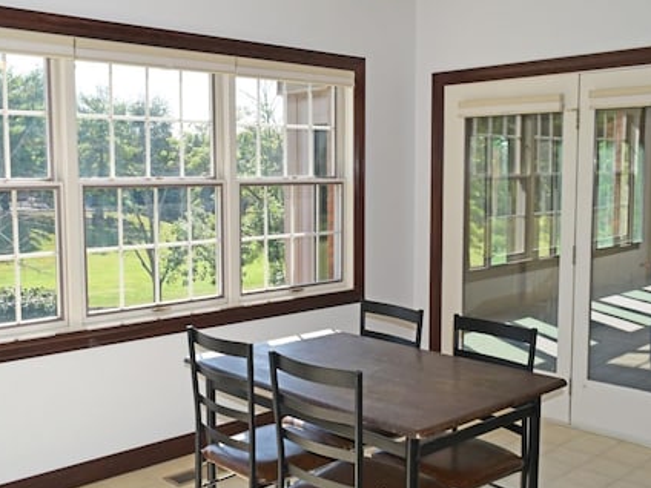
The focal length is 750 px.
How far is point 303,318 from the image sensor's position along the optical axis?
4737 millimetres

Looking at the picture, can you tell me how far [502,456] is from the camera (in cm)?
298

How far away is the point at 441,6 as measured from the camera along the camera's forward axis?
520 cm

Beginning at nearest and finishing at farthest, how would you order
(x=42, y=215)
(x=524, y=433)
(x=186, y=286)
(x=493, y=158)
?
1. (x=524, y=433)
2. (x=42, y=215)
3. (x=186, y=286)
4. (x=493, y=158)

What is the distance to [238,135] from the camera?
4.34 m

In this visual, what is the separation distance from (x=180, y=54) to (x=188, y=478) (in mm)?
2205

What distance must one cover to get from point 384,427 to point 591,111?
2.92 metres

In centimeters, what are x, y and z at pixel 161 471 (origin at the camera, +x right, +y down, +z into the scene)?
(-86, 120, 390)

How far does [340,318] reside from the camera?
4.98m

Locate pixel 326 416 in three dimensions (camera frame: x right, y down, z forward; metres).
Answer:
(0.00, 0.57, 2.49)

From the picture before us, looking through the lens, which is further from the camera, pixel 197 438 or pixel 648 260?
pixel 648 260

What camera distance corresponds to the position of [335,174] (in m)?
4.98

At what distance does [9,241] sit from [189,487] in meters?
1.49

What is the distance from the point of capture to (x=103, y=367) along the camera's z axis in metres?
3.74

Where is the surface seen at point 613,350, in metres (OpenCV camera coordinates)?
(1.71, 0.63, 4.60)

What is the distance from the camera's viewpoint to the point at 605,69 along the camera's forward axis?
4500 mm

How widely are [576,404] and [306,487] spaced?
2.60 metres

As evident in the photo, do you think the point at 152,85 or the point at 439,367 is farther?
the point at 152,85

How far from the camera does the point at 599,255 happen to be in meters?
4.62

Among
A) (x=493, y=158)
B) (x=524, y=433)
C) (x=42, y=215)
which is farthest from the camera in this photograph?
(x=493, y=158)

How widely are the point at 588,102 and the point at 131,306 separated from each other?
115 inches

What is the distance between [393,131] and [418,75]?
0.46 meters
